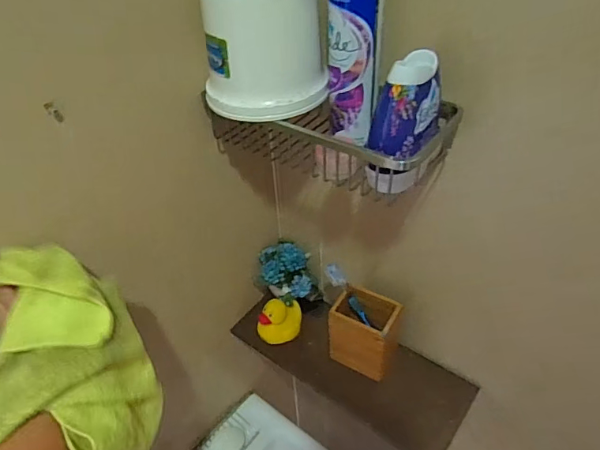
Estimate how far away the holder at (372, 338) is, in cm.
69.2
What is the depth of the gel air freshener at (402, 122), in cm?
43.1
